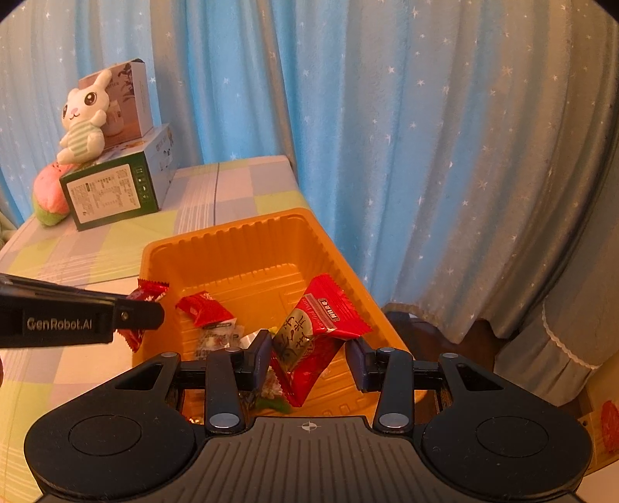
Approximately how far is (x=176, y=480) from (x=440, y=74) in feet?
2.758

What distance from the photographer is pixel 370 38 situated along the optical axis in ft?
1.703

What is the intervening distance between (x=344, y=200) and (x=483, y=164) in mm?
452

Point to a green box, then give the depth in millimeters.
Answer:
[112,190], 447 millimeters

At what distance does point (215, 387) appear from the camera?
72mm

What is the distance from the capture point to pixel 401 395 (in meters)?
0.067

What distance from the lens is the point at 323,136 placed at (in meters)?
0.738

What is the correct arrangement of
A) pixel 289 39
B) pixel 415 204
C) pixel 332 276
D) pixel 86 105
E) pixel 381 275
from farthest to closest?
pixel 381 275
pixel 415 204
pixel 289 39
pixel 86 105
pixel 332 276

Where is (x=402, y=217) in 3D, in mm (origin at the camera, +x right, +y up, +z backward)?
(302, 161, -885)

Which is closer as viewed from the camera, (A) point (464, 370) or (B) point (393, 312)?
(A) point (464, 370)

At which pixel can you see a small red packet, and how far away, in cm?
(207,310), 29.7 cm

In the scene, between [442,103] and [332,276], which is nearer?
[332,276]

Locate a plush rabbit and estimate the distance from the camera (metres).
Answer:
(83, 116), 0.373 metres

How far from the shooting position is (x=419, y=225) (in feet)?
3.000

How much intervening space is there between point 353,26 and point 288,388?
0.758m

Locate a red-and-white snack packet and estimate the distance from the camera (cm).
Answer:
(317, 333), 12.6 cm

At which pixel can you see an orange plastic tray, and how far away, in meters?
(232,240), 0.352 meters

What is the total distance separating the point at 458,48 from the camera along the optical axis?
0.507 meters

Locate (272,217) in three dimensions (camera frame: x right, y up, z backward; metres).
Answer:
(-0.044, 0.063, -0.361)

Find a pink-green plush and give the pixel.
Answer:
[48, 194]

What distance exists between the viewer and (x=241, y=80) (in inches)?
25.88

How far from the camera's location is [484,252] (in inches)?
34.12

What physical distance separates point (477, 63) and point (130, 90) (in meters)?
0.826
